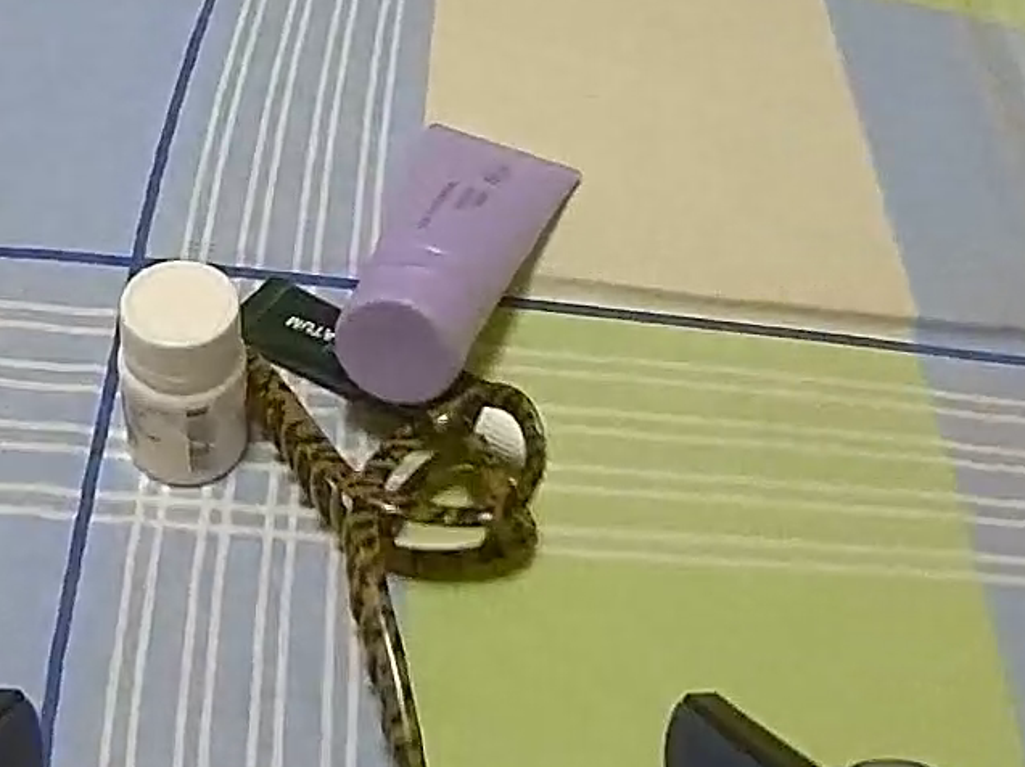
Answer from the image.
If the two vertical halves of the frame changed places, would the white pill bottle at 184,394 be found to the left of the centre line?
No.
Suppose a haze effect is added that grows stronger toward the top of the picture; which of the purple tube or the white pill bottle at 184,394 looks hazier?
The purple tube.
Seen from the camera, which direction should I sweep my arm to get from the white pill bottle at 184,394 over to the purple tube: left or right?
Right.
